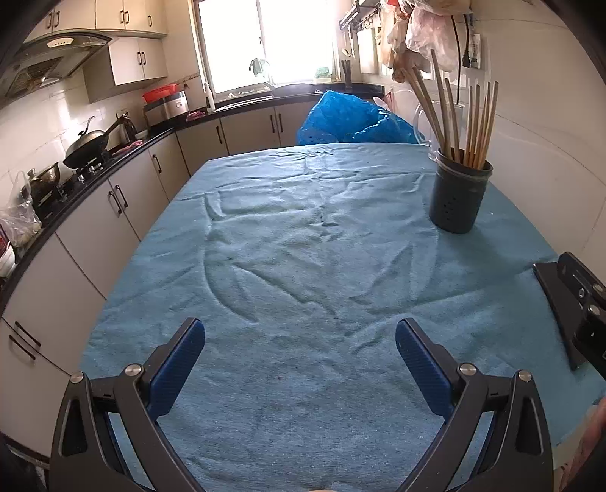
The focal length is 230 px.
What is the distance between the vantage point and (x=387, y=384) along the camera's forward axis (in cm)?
15.2

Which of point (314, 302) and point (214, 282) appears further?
point (214, 282)

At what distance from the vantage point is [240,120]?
1.31 metres

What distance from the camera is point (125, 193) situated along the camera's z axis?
89.5 centimetres

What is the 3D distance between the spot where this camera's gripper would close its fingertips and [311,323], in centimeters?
8.1

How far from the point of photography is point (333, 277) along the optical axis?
9.53 inches

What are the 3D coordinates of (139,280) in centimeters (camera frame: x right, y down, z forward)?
(-22.2, 3.8, 26.4)

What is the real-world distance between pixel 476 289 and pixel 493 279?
1.39 inches

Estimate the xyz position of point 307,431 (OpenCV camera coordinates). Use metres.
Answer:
(0.005, 0.128, 0.131)

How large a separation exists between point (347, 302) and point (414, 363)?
13.2 cm

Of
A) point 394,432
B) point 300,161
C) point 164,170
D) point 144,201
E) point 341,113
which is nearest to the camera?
point 394,432

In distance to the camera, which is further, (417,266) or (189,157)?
(189,157)

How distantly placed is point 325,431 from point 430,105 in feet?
1.21

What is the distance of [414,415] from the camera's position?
127mm

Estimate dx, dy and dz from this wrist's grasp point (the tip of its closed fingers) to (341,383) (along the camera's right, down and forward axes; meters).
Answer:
(0.031, 0.066, 0.029)

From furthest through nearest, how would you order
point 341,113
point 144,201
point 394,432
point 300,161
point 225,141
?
point 225,141 → point 144,201 → point 341,113 → point 300,161 → point 394,432

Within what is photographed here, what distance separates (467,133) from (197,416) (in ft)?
1.50

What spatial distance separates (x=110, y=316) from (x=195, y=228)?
189 millimetres

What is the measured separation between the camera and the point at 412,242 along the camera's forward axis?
0.27 m

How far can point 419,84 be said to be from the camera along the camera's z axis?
0.22 meters

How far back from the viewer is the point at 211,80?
5.118 ft

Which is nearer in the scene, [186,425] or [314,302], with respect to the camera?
[186,425]

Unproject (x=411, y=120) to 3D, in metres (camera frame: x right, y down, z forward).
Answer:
(0.543, -0.652, 0.909)

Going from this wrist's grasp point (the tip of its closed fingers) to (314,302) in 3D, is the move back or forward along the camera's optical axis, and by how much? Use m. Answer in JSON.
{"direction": "forward", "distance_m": 0.091}

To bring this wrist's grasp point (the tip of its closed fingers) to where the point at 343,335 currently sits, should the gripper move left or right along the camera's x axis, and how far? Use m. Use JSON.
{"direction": "right", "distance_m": 0.038}

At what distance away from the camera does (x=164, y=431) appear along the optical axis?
4.96 inches

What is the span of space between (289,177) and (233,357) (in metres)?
0.35
